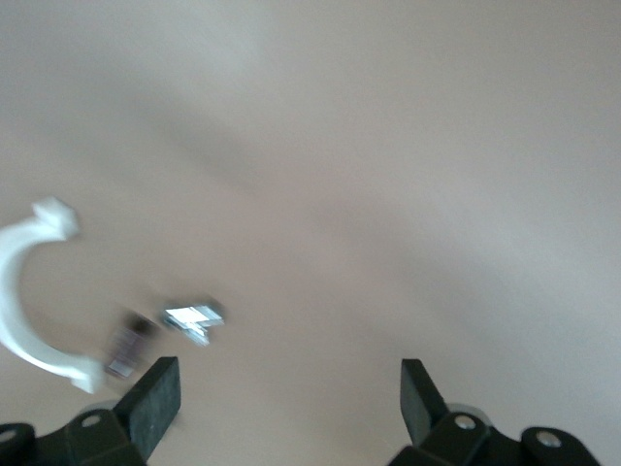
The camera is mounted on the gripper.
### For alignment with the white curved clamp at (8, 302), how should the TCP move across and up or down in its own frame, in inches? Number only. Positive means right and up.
(-12.1, -1.0)

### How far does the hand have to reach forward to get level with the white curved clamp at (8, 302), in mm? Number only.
222

